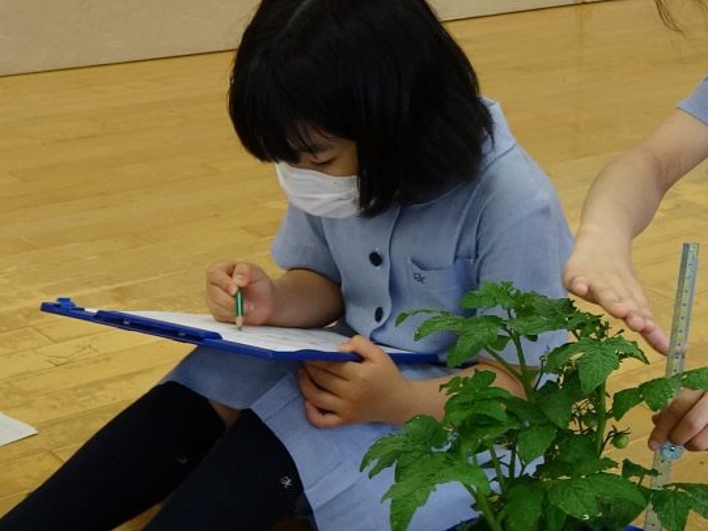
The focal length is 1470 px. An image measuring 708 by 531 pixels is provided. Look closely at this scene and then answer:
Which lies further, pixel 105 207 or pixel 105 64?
pixel 105 64

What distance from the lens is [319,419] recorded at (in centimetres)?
132

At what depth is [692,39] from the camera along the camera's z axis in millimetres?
4481

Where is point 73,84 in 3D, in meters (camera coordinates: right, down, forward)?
(-0.71, -0.46, 3.74)

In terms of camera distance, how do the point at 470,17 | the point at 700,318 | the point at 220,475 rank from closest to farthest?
the point at 220,475 → the point at 700,318 → the point at 470,17

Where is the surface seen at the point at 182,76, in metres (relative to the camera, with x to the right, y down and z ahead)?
(-0.44, -0.49, 3.83)

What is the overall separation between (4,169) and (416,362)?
1742 millimetres

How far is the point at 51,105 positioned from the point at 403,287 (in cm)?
226

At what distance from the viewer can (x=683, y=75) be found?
382 cm

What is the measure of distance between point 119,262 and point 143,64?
5.50 ft

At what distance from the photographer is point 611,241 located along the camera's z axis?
1.24m

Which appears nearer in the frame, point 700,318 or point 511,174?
point 511,174

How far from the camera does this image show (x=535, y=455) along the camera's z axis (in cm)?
98

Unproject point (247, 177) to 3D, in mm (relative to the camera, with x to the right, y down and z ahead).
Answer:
(-208, -173, 2896)

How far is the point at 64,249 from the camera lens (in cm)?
248

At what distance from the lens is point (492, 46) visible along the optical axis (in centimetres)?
421

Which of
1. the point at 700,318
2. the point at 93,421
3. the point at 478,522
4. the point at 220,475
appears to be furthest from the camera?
the point at 700,318

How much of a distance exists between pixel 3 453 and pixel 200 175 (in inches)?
49.4

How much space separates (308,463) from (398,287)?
211 mm

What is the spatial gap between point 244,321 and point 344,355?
20 centimetres

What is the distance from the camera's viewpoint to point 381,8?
4.22ft

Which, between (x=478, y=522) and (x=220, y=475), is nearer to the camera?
(x=478, y=522)

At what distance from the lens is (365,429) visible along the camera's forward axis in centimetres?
135
